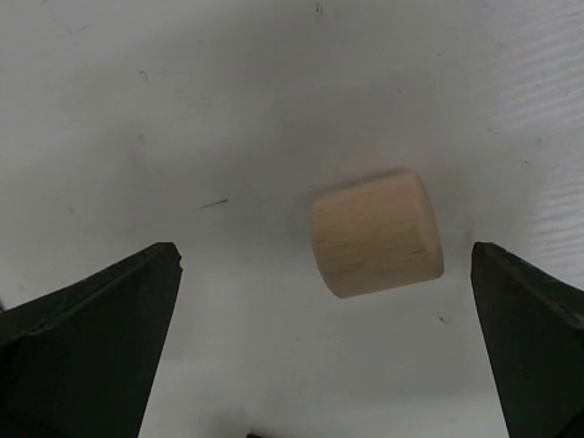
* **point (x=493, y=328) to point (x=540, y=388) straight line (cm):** 3
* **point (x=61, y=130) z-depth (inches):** 7
